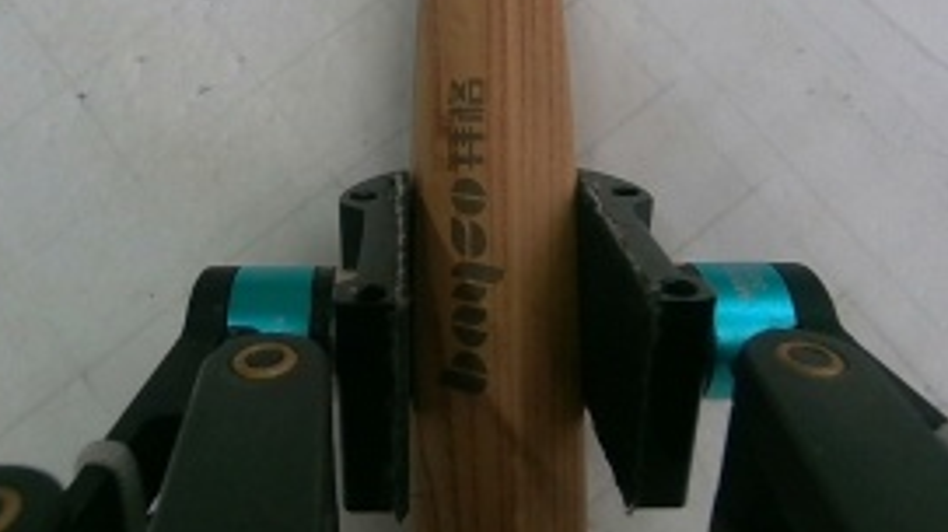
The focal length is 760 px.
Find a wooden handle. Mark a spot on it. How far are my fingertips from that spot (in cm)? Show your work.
Where the fingertips would meet: at (470, 265), depth ≈ 11.2 cm
Wooden handle: at (498, 411), depth ≈ 7.8 cm
Ahead = object depth - fingertip depth = 7.8 - 11.2 = -3.4 cm
Right of the fingertips ≈ 0.0 cm
Down from the fingertips ≈ 1.2 cm
Distance = √(ahead² + right² + down²) = √((-3.4)² + 0.0² + 1.2²) = 3.6 cm
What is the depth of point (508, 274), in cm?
8.0
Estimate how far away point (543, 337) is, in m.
0.080
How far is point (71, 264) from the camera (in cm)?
11.5
